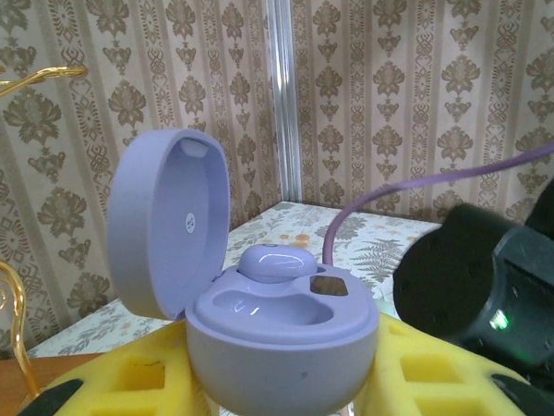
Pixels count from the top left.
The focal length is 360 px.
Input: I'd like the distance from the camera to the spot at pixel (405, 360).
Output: The depth is 0.068 meters.
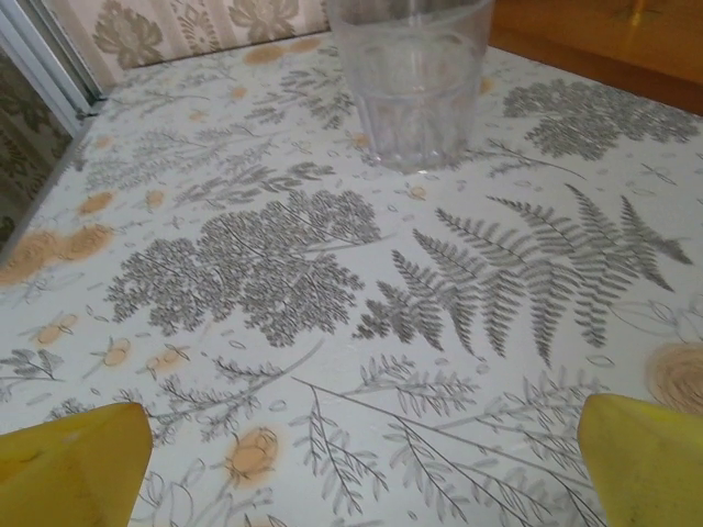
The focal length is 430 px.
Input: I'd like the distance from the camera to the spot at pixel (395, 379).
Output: The depth is 0.181 meters.
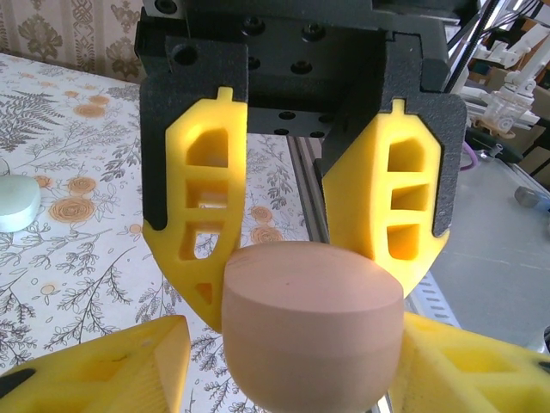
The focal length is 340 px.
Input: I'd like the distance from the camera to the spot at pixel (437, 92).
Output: The depth is 0.089 meters.
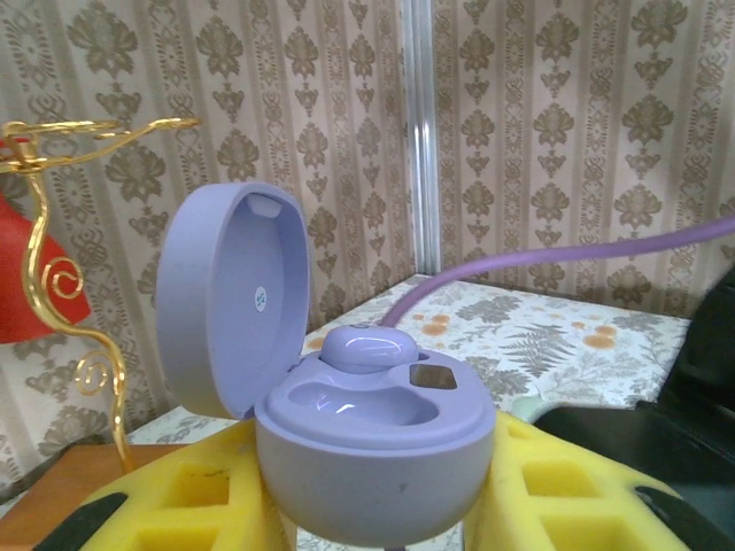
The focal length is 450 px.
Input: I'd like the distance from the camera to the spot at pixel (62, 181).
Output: The depth is 0.457 meters.
